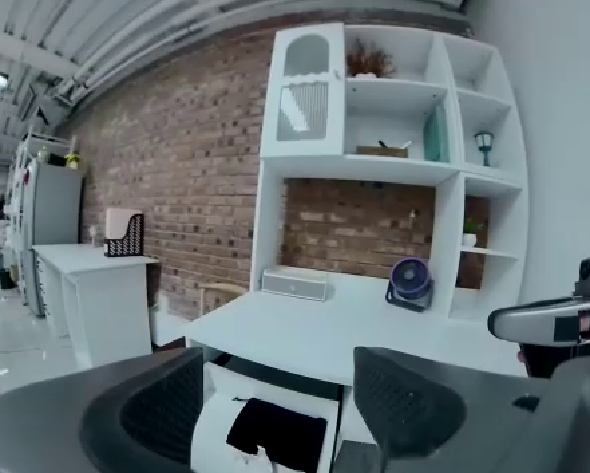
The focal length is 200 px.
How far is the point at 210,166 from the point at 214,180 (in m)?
0.09

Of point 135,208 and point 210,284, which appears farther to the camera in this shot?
point 135,208

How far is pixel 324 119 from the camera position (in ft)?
2.17

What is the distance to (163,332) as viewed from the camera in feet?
4.01

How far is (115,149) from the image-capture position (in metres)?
1.38

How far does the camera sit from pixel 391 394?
0.180 ft

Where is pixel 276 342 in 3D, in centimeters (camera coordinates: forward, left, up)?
(40.5, 3.9, -23.1)

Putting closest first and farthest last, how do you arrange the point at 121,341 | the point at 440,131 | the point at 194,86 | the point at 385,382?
1. the point at 385,382
2. the point at 440,131
3. the point at 121,341
4. the point at 194,86

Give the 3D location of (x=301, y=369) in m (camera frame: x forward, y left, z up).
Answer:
(0.322, -0.015, -0.239)

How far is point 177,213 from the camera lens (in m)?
1.19

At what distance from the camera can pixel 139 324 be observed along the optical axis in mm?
1049

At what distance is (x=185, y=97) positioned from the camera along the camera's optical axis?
3.916 ft

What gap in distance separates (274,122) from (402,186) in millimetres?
636

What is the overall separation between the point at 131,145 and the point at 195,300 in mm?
1398

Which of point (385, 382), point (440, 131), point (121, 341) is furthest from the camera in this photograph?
point (121, 341)

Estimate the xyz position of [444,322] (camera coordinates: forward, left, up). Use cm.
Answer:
(56.0, -50.5, -27.7)

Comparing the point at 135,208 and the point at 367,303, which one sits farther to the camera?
the point at 135,208

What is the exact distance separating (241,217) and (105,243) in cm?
98.1

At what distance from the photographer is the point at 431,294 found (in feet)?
2.22

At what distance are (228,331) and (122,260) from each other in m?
1.12

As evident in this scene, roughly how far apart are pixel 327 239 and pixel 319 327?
1.755ft

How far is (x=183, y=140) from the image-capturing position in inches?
46.62

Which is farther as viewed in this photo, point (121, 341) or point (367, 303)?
point (121, 341)
